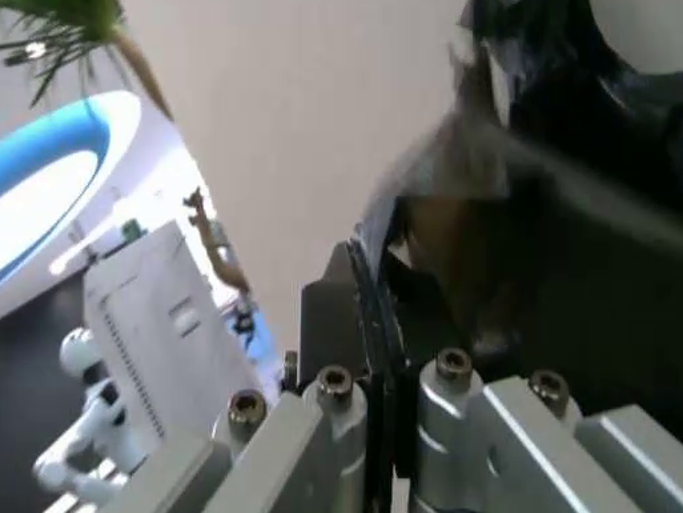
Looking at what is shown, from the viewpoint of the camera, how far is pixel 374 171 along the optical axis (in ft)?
1.395

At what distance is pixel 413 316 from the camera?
0.376 feet

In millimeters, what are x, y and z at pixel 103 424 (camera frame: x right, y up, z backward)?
(-1198, -633, -2071)

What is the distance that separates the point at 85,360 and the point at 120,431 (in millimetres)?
329

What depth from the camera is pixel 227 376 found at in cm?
129.4

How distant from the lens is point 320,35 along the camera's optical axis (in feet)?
1.356

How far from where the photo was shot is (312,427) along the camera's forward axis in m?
0.077

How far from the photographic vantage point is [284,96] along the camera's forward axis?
1.589 feet

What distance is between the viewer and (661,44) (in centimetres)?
24.0

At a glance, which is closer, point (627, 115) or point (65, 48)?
point (627, 115)

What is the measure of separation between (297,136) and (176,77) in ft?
0.915

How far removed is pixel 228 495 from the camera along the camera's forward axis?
6.4cm

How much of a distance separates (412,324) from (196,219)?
1187mm

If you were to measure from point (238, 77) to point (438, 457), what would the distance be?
50.6cm

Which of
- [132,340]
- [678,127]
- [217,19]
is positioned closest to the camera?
[678,127]

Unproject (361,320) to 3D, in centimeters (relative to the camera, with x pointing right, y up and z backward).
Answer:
(0.5, -1.3, -11.5)

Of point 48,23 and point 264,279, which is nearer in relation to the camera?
point 264,279
